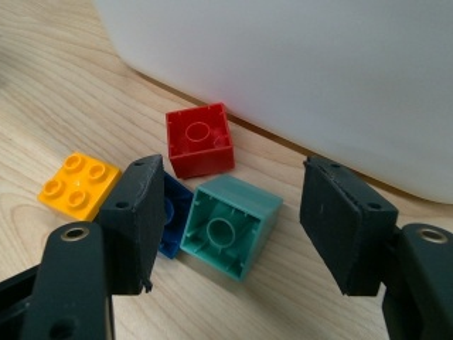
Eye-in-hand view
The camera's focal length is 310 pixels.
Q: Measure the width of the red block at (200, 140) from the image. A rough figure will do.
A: 3 centimetres
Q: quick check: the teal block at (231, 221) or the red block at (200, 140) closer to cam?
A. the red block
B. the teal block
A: B
